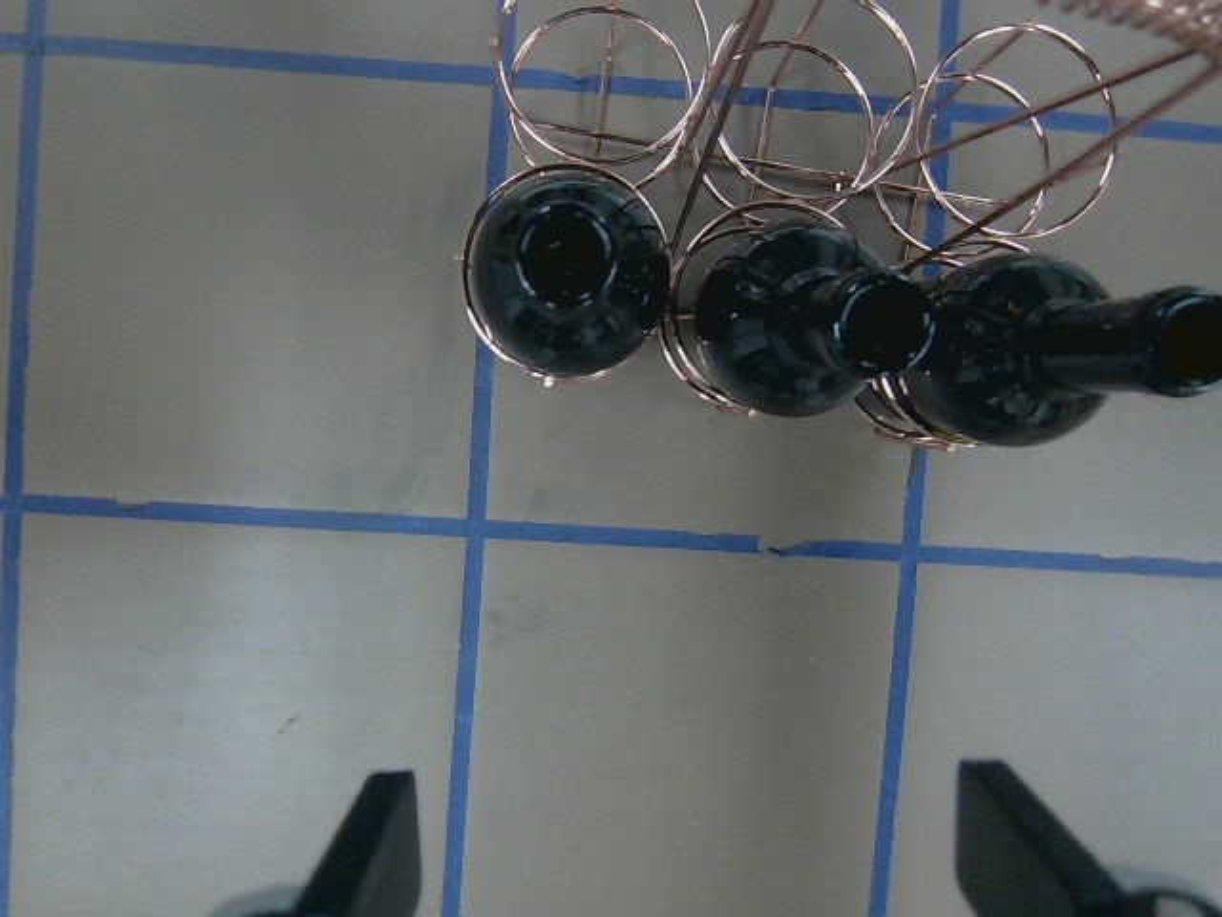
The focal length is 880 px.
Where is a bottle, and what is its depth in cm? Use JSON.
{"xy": [1028, 354], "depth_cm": 29.7}
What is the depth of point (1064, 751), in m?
0.492
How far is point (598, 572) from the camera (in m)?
0.477
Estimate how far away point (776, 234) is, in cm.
31.7
